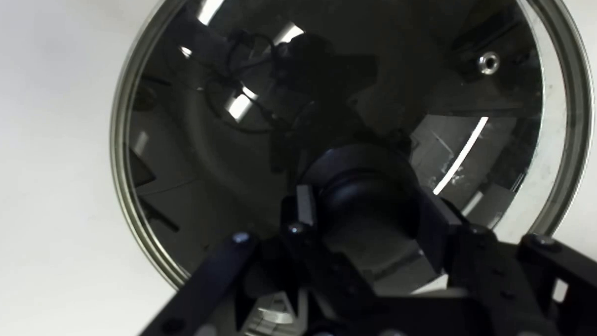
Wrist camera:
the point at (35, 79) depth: 28.3 cm
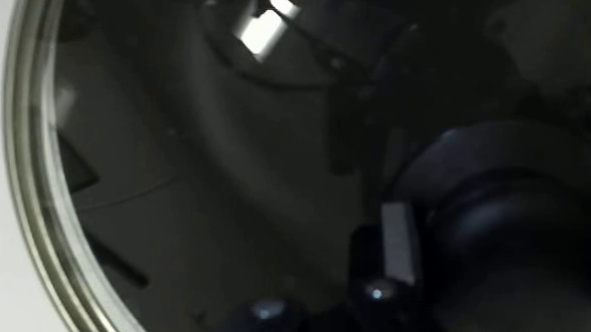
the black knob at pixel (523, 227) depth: 14.4 cm
